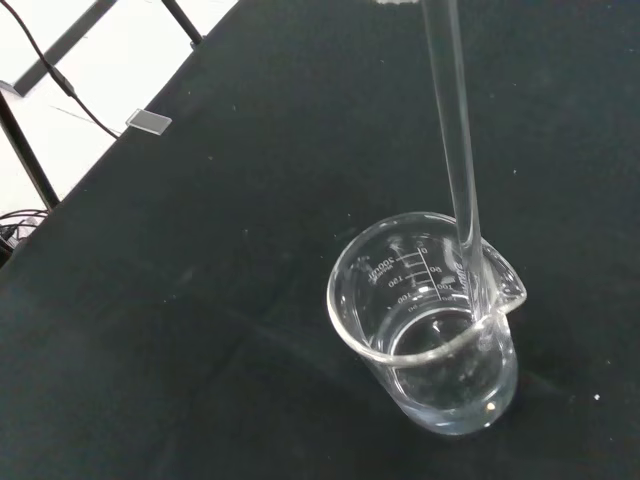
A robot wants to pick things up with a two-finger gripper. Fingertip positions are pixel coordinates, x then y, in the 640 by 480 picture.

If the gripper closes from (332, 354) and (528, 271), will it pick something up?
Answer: Yes

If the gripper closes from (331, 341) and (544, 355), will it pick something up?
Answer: Yes

